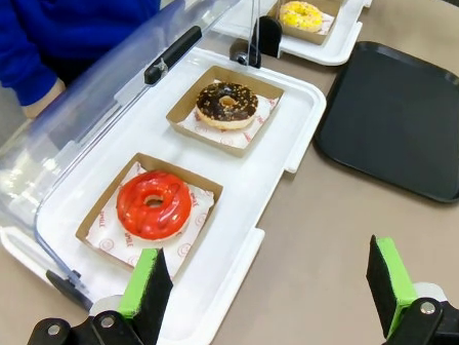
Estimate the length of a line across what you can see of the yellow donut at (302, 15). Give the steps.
Physical size ≈ 9.2 cm
Edges: (280, 9), (322, 21)
Size in the image = √((322 - 280)² + (21 - 9)²) = 44 px
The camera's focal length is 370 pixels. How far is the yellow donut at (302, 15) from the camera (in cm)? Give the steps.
Distance from the camera = focal length × physical size / size in the image = 370 × 9.2 / 44 = 77.4 cm
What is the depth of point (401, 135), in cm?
57.6
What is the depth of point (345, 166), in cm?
52.9
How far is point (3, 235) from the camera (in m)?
0.406
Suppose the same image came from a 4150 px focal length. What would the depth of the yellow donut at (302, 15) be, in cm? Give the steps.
Distance from the camera = focal length × physical size / size in the image = 4150 × 9.2 / 44 = 867.7 cm
